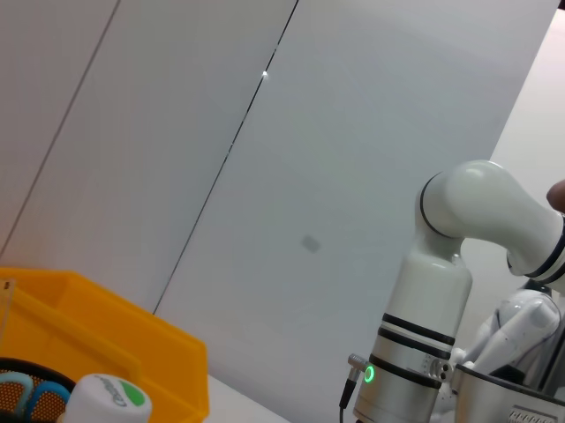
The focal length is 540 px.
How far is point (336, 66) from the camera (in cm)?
91.3
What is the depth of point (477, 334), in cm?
204.9
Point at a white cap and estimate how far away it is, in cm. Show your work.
Pixel: (106, 397)
Edge pixels: (70, 398), (149, 398)
Size in the image = 149 - 70 = 79 px
True size ≈ 3.1 cm
Distance from the camera = focal length × true size / size in the image = 540 × 3.1 / 79 = 21.2 cm
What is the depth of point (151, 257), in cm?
84.2
